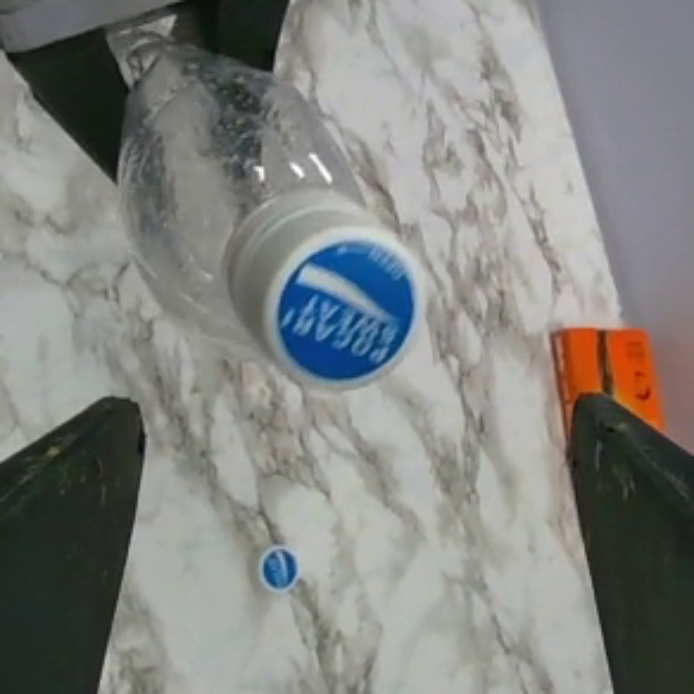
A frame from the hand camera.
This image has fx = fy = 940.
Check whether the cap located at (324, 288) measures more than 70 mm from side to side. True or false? false
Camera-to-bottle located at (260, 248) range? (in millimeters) Roughly 157 mm from the viewpoint.
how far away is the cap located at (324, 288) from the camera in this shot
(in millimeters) Close to 151 mm.
